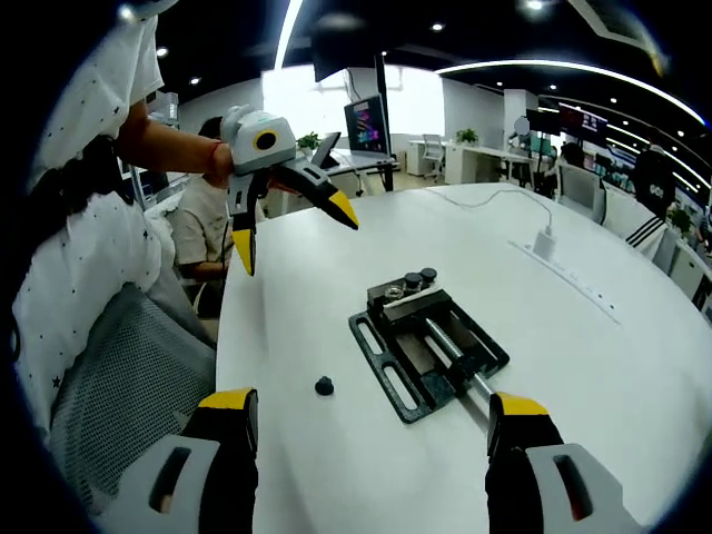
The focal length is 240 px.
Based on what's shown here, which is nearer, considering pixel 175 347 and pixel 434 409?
pixel 434 409

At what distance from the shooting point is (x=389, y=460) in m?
0.158

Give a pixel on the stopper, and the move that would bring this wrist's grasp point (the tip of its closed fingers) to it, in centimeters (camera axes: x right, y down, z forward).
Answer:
(324,385), offset (-4.5, 3.8, 8.3)

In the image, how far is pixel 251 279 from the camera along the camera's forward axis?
39.2cm

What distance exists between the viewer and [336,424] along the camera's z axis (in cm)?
18.8

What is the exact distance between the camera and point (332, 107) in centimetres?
332.4

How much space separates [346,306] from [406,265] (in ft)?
0.439

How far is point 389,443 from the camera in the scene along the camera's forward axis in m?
0.171

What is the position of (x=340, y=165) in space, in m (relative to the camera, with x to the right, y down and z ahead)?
(-0.090, -0.400, 0.737)

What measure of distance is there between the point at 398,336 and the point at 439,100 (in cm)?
527.2

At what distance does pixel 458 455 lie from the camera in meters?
0.152

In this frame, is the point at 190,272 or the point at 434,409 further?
the point at 190,272

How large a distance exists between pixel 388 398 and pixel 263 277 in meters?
0.303

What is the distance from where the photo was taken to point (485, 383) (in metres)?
0.170

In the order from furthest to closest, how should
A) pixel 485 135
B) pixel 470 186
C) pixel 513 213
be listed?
pixel 485 135, pixel 470 186, pixel 513 213

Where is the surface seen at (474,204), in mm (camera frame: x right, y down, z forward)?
(330, -239, 646)

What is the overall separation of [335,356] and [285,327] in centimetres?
8.5

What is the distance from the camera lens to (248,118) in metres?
0.191
